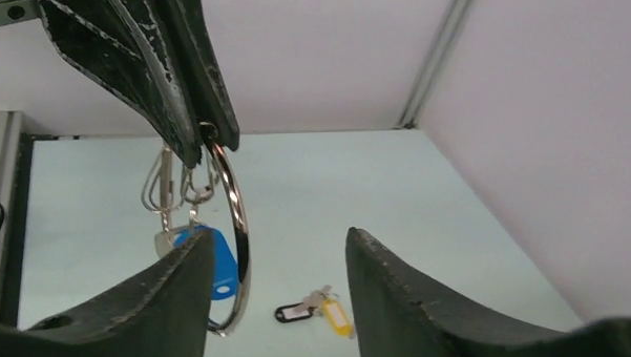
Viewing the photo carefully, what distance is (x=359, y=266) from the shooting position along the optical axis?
123 millimetres

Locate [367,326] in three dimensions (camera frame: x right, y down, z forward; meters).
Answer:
(0.013, 0.037, 0.112)

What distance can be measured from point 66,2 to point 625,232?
2.216 ft

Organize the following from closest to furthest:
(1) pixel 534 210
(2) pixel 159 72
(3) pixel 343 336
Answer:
(2) pixel 159 72 < (3) pixel 343 336 < (1) pixel 534 210

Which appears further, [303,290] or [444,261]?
[444,261]

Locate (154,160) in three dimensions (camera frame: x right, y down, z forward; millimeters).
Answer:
(-247, -28, 677)

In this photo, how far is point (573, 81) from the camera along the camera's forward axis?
2.152 ft

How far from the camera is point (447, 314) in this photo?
3.11 inches

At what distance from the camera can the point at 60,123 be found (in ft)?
2.348

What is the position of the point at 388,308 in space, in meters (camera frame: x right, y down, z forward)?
(0.015, 0.026, 0.093)

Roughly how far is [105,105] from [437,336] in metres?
0.765

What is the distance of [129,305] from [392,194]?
695 millimetres

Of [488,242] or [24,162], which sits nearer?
[24,162]

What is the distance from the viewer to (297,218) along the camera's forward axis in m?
0.660

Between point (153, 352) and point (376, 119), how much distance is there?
0.913m

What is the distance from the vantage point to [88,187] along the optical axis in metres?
0.603

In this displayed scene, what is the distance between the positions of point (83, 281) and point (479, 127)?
0.670 m

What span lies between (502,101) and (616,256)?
28.8 cm

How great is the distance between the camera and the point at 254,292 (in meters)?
0.547

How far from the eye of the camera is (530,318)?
630 millimetres

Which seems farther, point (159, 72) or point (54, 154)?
point (54, 154)

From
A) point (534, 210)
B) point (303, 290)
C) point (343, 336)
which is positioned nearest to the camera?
point (343, 336)

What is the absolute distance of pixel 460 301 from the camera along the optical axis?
0.089 meters
